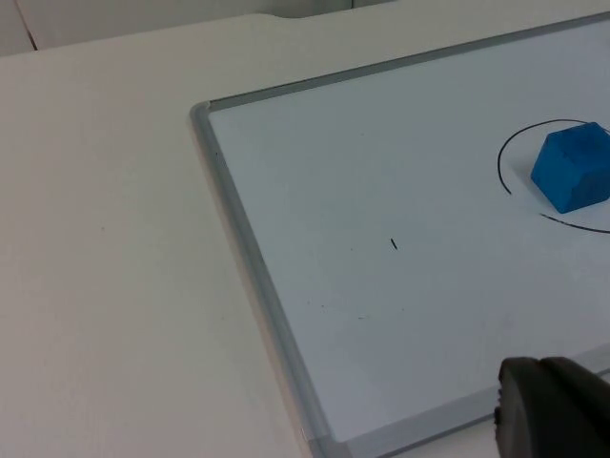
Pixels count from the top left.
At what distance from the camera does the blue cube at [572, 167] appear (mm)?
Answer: Depth: 475 millimeters.
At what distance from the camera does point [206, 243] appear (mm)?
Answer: Depth: 487 millimeters.
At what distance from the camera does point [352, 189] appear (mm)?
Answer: Depth: 525 millimeters.
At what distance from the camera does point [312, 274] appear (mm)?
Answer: Depth: 464 millimeters.
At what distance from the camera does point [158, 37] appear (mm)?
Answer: Depth: 693 millimeters.
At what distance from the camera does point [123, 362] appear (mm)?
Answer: Depth: 417 millimeters.
